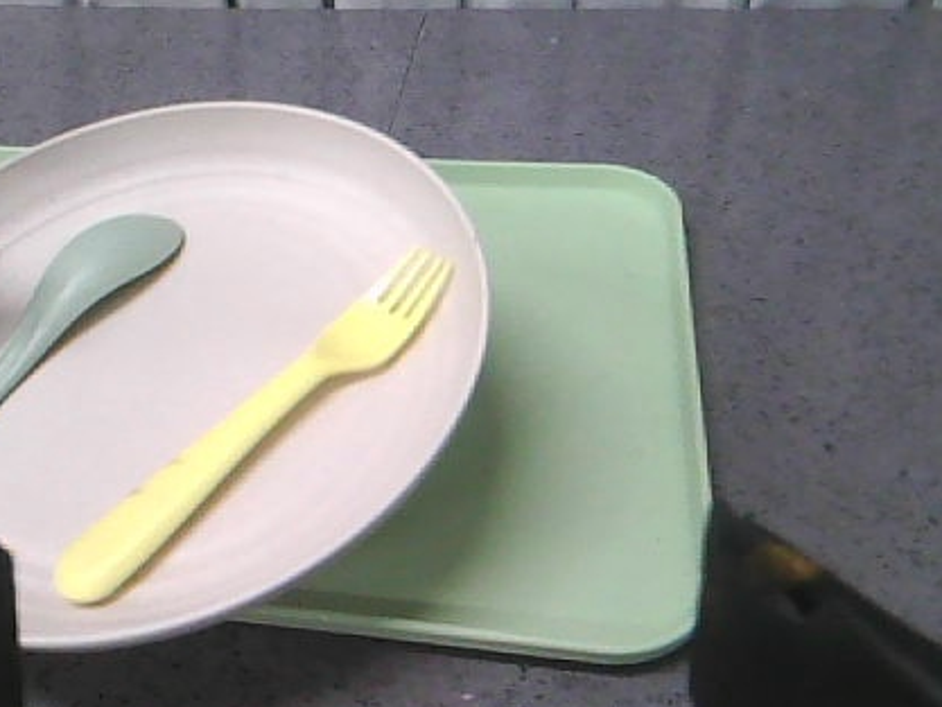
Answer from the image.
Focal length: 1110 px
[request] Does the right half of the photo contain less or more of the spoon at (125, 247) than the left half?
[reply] Less.
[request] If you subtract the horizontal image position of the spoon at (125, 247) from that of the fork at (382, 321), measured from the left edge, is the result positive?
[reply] Yes.
